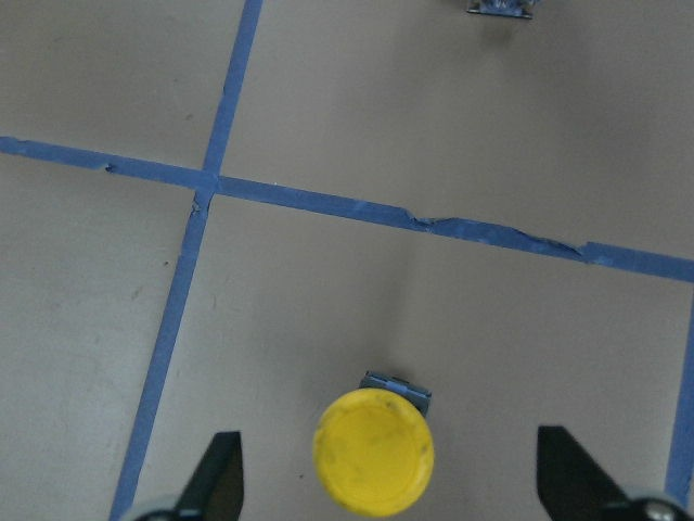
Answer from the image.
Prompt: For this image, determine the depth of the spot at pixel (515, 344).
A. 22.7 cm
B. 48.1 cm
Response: A. 22.7 cm

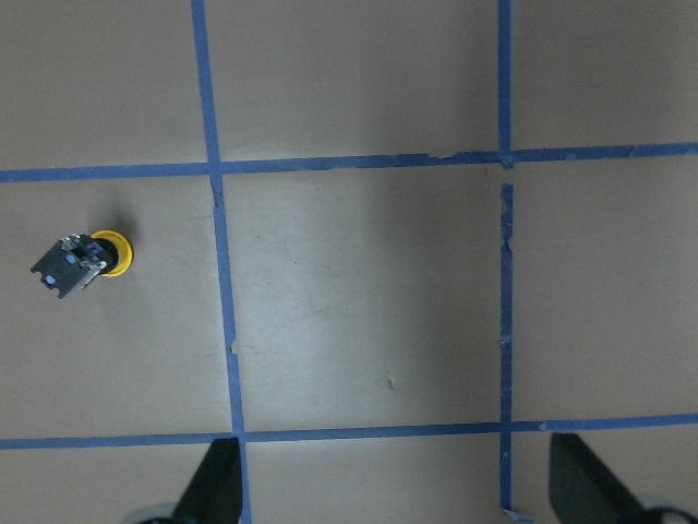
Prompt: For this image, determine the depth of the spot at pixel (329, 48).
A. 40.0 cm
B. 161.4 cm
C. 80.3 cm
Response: A. 40.0 cm

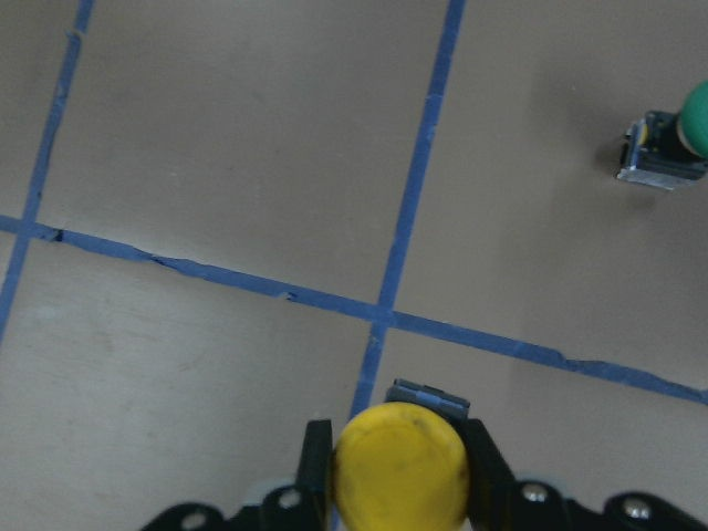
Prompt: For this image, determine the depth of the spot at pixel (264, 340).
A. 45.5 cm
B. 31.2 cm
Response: B. 31.2 cm

